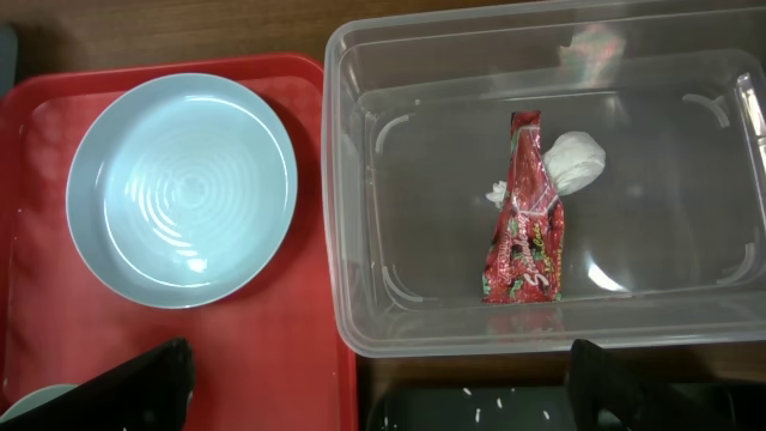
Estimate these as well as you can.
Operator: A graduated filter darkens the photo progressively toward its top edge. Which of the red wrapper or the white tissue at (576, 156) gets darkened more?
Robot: the white tissue
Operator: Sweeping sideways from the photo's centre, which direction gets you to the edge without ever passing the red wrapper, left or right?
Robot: left
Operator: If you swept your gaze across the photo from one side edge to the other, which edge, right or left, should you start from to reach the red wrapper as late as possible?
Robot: left
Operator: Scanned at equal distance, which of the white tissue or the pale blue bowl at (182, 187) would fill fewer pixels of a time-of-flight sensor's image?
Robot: the white tissue
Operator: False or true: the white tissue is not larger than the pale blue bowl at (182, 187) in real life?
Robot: true
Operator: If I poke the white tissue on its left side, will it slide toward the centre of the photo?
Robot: no
